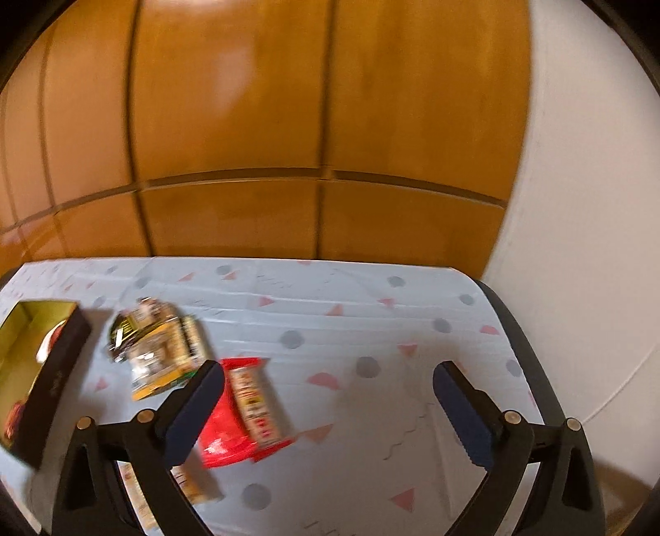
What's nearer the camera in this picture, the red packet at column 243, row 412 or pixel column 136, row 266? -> the red packet at column 243, row 412
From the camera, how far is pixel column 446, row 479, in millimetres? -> 181mm
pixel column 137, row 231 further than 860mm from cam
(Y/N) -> N
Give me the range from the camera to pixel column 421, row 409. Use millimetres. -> 252mm
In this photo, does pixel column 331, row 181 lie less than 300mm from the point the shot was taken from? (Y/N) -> N
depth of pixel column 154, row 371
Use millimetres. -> 227mm
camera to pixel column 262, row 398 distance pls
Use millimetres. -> 235mm
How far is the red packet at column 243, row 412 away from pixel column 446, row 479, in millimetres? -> 217mm
